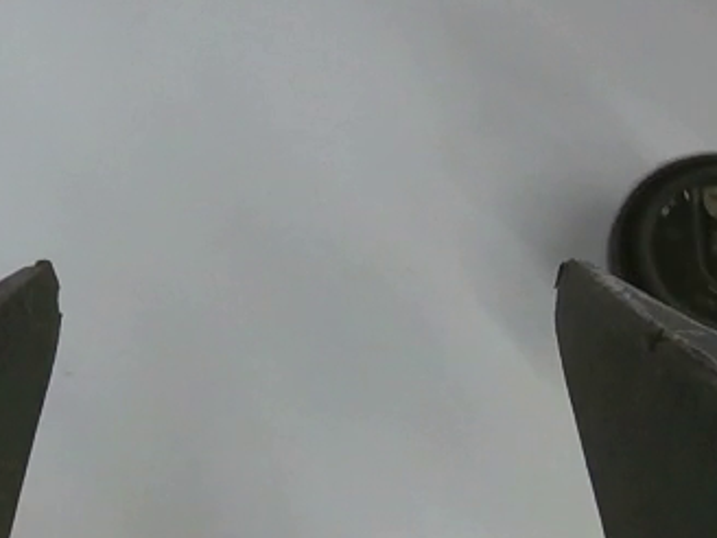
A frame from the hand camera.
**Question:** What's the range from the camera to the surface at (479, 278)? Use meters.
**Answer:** 0.470

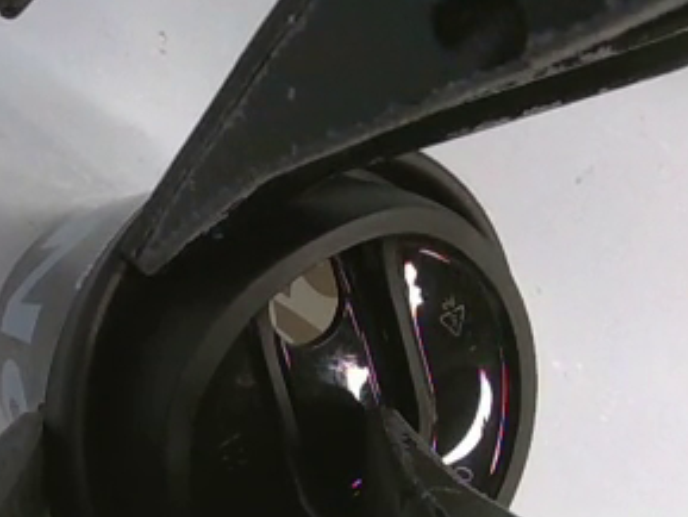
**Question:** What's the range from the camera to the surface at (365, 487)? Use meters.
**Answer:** 0.133

